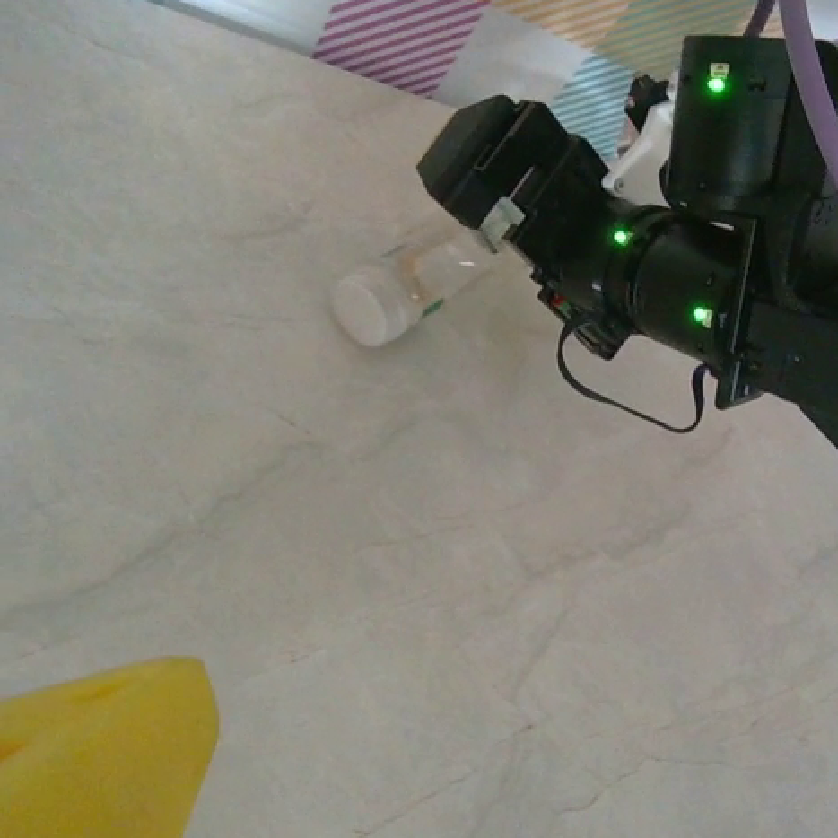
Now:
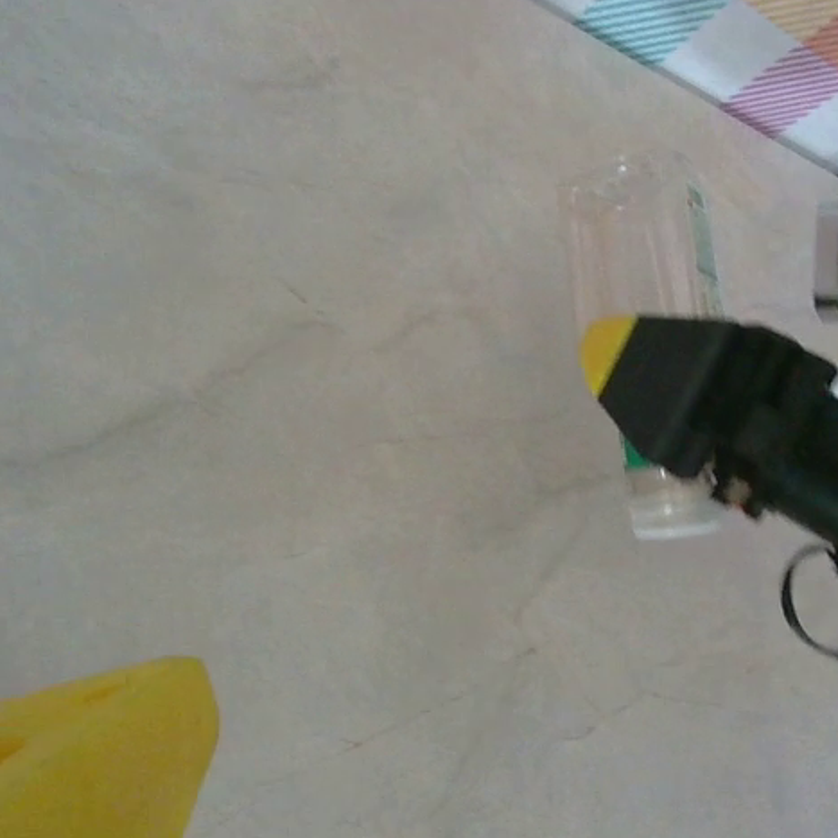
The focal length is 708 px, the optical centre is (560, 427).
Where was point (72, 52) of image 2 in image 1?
[81, 238]
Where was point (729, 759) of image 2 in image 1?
[740, 817]
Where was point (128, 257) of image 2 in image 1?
[134, 408]
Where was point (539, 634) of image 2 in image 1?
[536, 710]
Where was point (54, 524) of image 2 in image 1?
[80, 655]
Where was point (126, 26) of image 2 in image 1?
[125, 207]
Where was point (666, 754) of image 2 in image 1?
[674, 817]
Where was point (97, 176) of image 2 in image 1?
[105, 341]
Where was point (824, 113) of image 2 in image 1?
hidden
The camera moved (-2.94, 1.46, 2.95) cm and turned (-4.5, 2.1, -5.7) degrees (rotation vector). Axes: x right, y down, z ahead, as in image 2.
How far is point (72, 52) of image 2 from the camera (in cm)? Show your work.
Match in image 1: (81, 238)
Lens distortion: small
Corrected for the turn = (81, 238) rotated by (4.5, -2.1, 5.7) degrees = (53, 120)
Disparity in y = 120 - 52 = 68 px
Pixels from centre = 120 - 427 = -307 px
Depth = (focal length * move down - pixels from centre * move ahead) / disparity = (708 * 1.46 - (-307) * 2.95) / 68 = (1033.68 - (-905.65)) / 68 = 1939.33 / 68 = 28.5 cm
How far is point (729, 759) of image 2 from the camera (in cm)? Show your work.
Match in image 1: (740, 817)
Lens distortion: small
Corrected for the turn = (740, 817) rotated by (4.5, -2.1, 5.7) degrees = (671, 759)
Disparity in x = 671 - 729 = -58 px
Pixels from centre = 671 - 560 = 111 px
Depth = (focal length * move right - pixels from centre * move ahead) / disparity = (708 * (-2.94) - 111 * 2.95) / (-58) = (-2081.52 - 327.45) / (-58) = -2408.97 / (-58) = 41.5 cm
